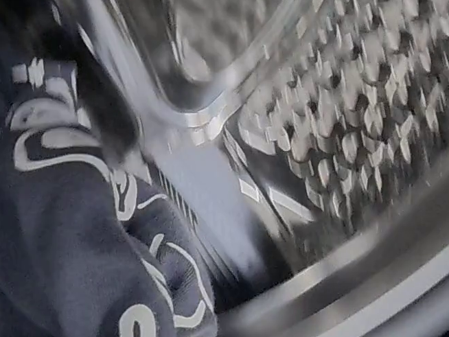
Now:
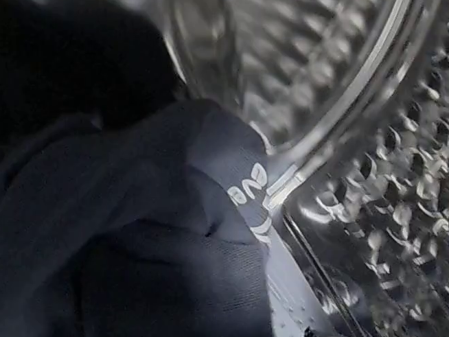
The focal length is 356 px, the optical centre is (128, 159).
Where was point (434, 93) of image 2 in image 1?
[349, 12]
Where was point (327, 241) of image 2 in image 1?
[261, 149]
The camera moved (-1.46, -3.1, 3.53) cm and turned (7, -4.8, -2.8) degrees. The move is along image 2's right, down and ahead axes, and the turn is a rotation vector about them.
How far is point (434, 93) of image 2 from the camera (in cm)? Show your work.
Same point in image 1: (349, 12)
Lens distortion: too large to triangulate
Estimated depth ≈ 19.5 cm
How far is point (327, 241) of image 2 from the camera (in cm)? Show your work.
Same point in image 1: (261, 149)
Lens distortion: too large to triangulate
Estimated depth ≈ 25.5 cm
